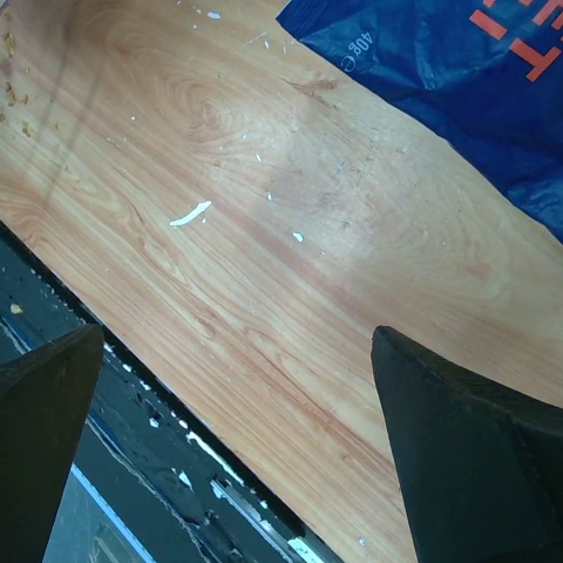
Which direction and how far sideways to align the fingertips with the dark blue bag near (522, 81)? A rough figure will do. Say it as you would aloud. Right nine centimetres.
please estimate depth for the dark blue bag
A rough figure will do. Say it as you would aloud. Fourteen centimetres.
